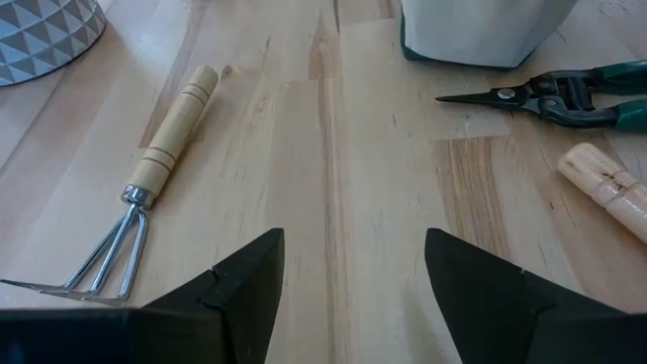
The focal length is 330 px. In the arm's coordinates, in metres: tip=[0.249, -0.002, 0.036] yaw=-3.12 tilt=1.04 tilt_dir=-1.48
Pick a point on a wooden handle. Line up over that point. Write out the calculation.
Wooden handle: pixel (601, 177)
Spot straight below the gripper: (361, 286)
Error right in the image: about 0.105 m
Error up in the image: about 0.035 m
Image right, in the arm's axes = (cos(yaw), sin(yaw)) = (cos(-3.12), sin(-3.12)) = (-1.000, -0.022)
Image up, in the arm's axes = (-sin(yaw), cos(yaw)) = (0.022, -1.000)
Move = error right * image right + error up * image up = 0.105 * (-1.000, -0.022) + 0.035 * (0.022, -1.000) = (-0.104, -0.037) m
New position = tip + move = (0.249, -0.002) + (-0.104, -0.037) = (0.145, -0.039) m
Length of the move = sqrt((-0.104)^2 + (-0.037)^2) = 0.110 m
Already lined up (within 0.02 m)? 0.110 >= 0.02, so no
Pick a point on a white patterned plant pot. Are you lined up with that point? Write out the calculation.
White patterned plant pot: pixel (51, 28)
Spot straight below the gripper: (361, 286)
Error right in the image: about -0.228 m
Error up in the image: about 0.203 m
Image right, in the arm's axes = (cos(yaw), sin(yaw)) = (cos(-3.12), sin(-3.12)) = (-1.000, -0.022)
Image up, in the arm's axes = (-sin(yaw), cos(yaw)) = (0.022, -1.000)
Move = error right * image right + error up * image up = -0.228 * (-1.000, -0.022) + 0.203 * (0.022, -1.000) = (0.232, -0.198) m
New position = tip + move = (0.249, -0.002) + (0.232, -0.198) = (0.481, -0.200) m
Length of the move = sqrt(0.232^2 + (-0.198)^2) = 0.305 m
Lined up (within 0.02 m)? 0.305 >= 0.02, so no
